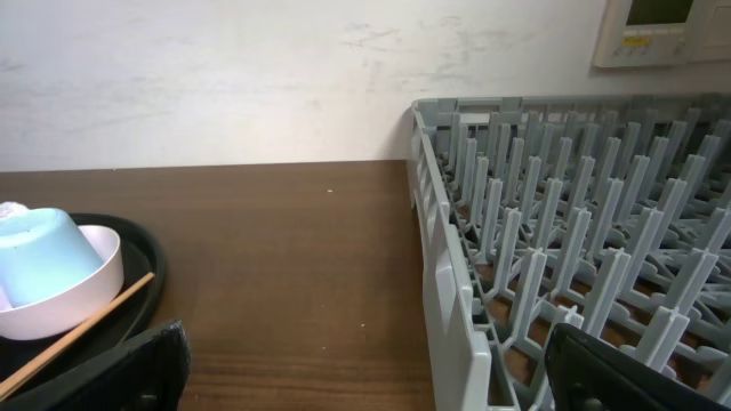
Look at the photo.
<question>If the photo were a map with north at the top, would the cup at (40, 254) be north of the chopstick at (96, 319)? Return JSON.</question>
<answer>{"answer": "yes"}</answer>
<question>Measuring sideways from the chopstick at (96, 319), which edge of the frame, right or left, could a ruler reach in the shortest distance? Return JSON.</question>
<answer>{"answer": "left"}</answer>
